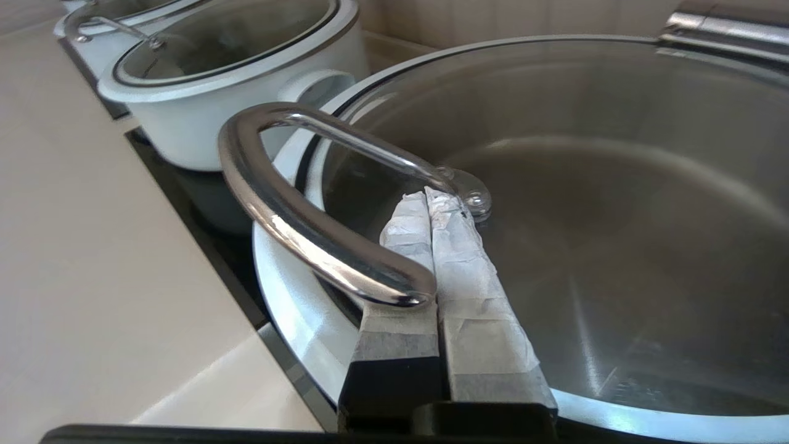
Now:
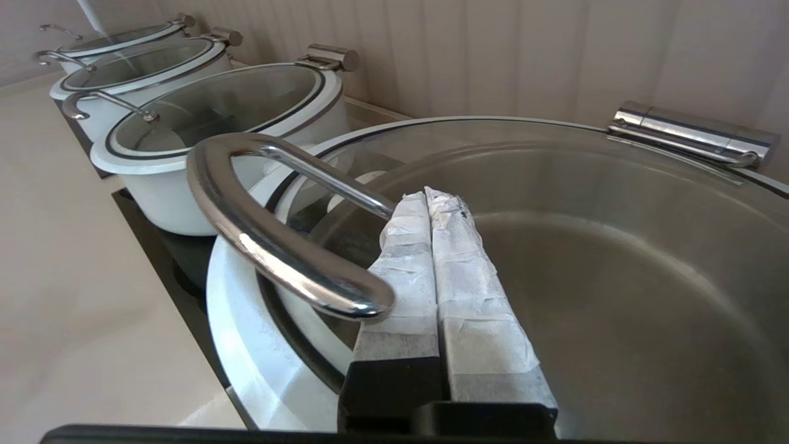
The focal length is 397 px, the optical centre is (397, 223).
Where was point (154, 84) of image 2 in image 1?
[159, 17]
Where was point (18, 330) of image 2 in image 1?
[43, 263]
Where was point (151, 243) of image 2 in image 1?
[166, 180]
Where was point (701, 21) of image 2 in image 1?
out of view
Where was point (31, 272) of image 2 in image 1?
[51, 210]
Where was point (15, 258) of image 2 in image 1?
[34, 197]
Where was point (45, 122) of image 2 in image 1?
[53, 66]
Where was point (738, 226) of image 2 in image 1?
out of view
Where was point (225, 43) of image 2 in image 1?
out of view
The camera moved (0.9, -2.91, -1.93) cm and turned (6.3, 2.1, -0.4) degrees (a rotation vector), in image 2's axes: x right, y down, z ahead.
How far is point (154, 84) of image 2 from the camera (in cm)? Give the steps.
Same point in image 1: (159, 17)
Lens distortion: small
Corrected for the turn = (159, 17) rotated by (-6.3, -2.1, 0.4) degrees = (153, 64)
Shift in y = 64 - 84 = -20 px
Pixels from centre = 64 - 223 = -159 px
Depth = (focal length * move down - pixels from centre * move ahead) / shift = (397 * (-2.91) - (-159) * (-1.93)) / (-20) = (-1155.27 - 306.87) / (-20) = -1462.14 / (-20) = 73.1 cm
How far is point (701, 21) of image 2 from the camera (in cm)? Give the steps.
Same point in image 1: out of view, so can't triangulate
Depth by eye ≈ 31.2 cm
